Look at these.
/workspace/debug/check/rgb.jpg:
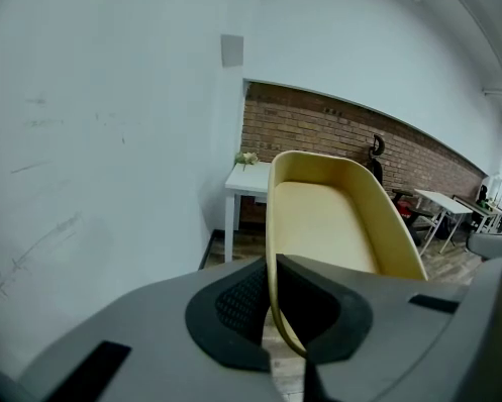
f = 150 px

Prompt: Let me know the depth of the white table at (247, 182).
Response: 0.88 meters

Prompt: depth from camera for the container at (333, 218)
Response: 0.15 meters

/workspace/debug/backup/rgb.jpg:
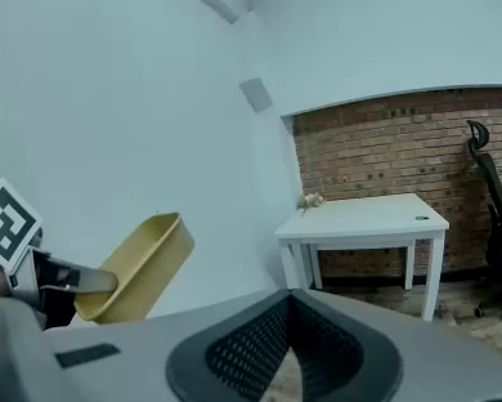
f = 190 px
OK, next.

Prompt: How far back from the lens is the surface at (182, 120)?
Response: 0.79 meters

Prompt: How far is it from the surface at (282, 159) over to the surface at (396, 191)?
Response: 0.83 meters

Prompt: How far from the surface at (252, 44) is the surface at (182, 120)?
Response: 0.80 meters

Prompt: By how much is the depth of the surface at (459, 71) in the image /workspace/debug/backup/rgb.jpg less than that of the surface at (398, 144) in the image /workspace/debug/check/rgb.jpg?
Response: 0.55 meters

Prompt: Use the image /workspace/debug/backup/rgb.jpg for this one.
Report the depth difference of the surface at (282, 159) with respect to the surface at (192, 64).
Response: 0.44 meters

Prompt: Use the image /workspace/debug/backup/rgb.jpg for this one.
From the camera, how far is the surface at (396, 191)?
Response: 1.10 meters

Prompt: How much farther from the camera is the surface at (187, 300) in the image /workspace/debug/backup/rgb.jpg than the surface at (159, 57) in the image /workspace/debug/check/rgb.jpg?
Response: 0.41 meters

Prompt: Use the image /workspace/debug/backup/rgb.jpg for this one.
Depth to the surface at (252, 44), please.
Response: 1.10 meters

